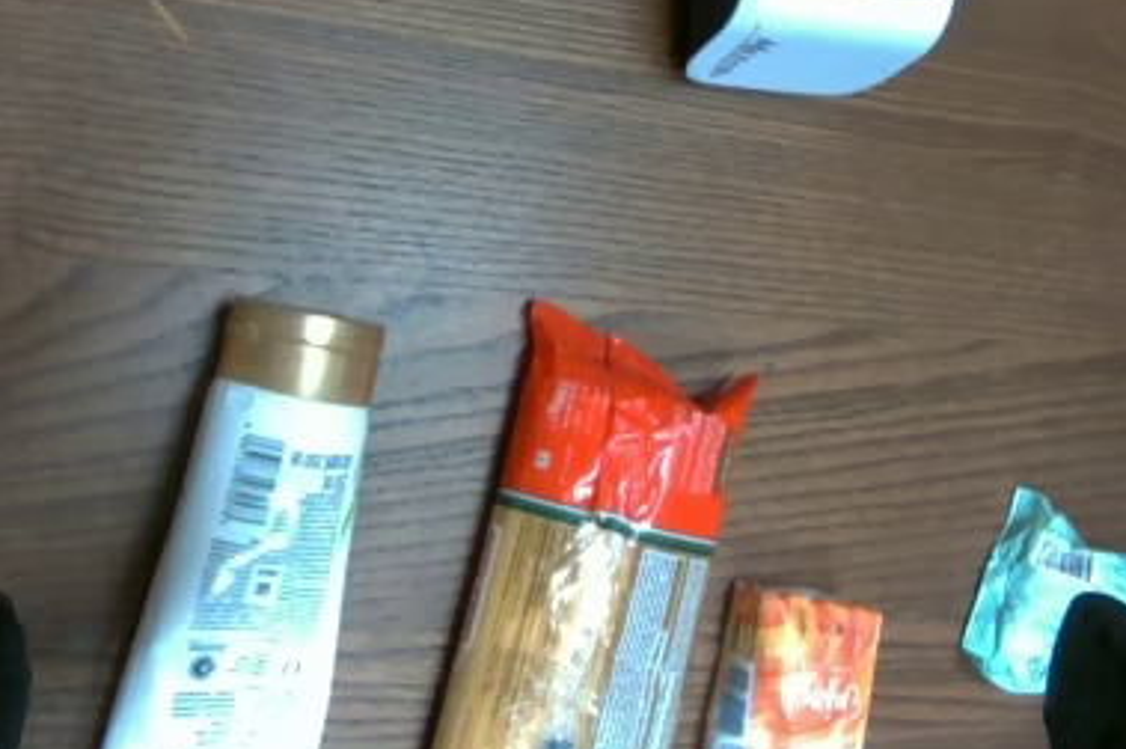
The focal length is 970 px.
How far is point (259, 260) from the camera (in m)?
0.33
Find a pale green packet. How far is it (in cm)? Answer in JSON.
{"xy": [1044, 569], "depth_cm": 43.3}
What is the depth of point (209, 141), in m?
0.32
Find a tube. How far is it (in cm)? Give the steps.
Location: (218, 714)
Edge pixels: (161, 564), (340, 608)
Size in pixels = sqrt((340 - 161)**2 + (608 - 564)**2) = 184 px
Physical size ~ 5.5 cm
Distance from the camera = focal length * physical size / size in pixels = 970 * 5.5 / 184 = 29.0 cm
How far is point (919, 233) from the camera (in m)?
0.42
